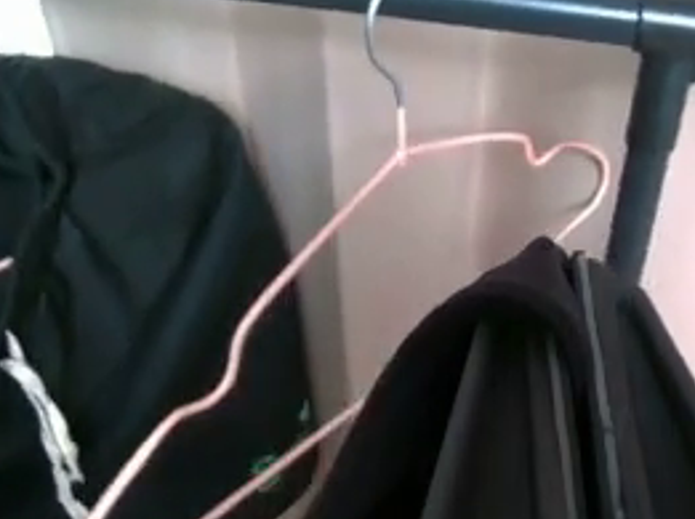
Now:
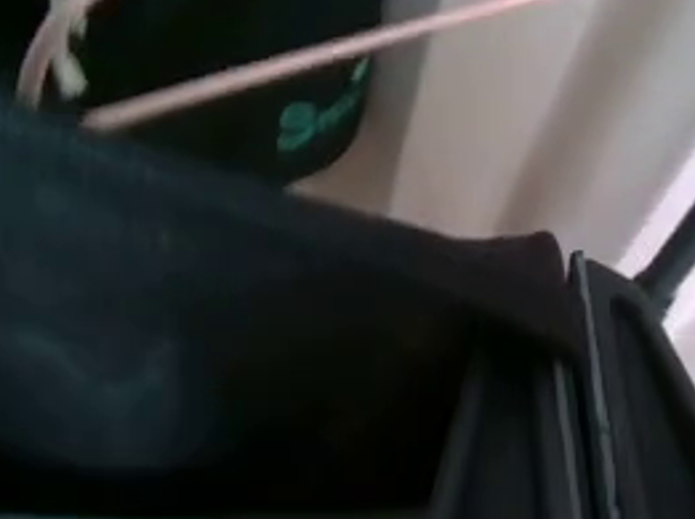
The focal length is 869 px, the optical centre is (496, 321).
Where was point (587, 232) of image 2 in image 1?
hidden
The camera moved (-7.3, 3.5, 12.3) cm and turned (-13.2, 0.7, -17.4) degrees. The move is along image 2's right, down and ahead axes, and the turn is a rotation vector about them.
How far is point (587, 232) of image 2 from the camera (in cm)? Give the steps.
In image 1: hidden, so can't triangulate
Depth by eye ≈ 78.4 cm
